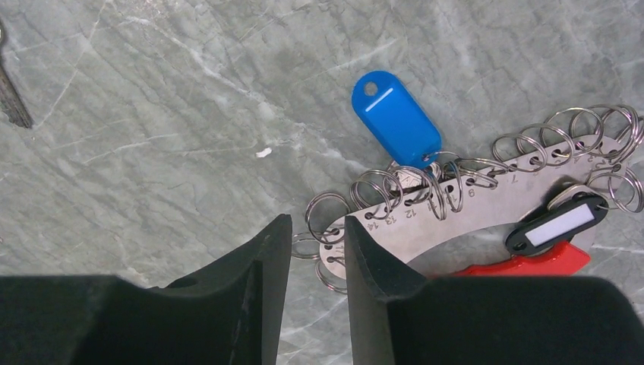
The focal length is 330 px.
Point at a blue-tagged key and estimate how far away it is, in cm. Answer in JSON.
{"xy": [387, 109], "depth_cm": 14.0}
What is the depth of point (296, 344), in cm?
21.1
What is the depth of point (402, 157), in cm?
14.8
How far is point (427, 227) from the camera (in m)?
0.169
